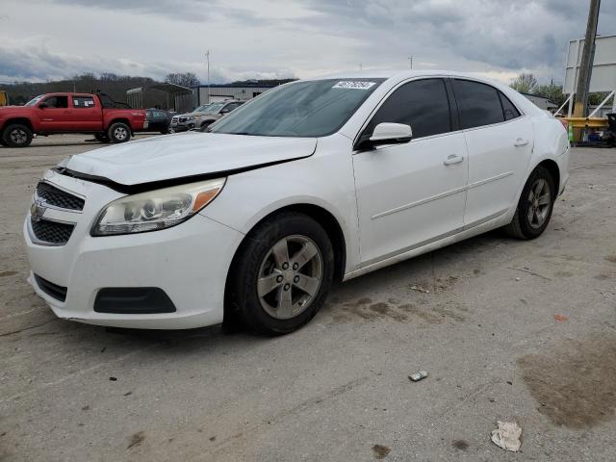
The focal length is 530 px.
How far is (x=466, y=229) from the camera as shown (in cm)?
431

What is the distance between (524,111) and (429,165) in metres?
1.71

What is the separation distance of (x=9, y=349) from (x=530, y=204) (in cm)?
438

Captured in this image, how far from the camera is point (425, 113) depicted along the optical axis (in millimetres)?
3957

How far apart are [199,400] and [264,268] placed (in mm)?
803

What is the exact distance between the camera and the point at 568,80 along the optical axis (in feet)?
70.8

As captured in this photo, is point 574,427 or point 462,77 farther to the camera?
point 462,77

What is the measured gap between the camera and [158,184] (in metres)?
2.74

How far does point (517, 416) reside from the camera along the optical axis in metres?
2.41

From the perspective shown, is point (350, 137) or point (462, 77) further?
point (462, 77)

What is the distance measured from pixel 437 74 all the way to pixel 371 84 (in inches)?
28.8

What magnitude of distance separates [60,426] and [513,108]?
4331 millimetres

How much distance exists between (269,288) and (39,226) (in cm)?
135

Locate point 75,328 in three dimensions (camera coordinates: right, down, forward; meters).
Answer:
(-1.43, 0.60, 3.29)

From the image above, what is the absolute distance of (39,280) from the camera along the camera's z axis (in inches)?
122

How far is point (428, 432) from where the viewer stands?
7.52 ft

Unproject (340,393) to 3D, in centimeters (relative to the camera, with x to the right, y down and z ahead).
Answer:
(16, 79, 259)

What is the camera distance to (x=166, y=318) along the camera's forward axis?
9.07 feet

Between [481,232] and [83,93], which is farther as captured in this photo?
[83,93]

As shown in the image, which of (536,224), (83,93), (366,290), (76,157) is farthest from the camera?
(83,93)

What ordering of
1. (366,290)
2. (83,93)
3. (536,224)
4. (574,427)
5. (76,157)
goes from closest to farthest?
(574,427) < (76,157) < (366,290) < (536,224) < (83,93)

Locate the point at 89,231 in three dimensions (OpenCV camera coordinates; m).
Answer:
(-1.10, 0.00, 2.69)

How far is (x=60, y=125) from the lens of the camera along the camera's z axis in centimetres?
1838
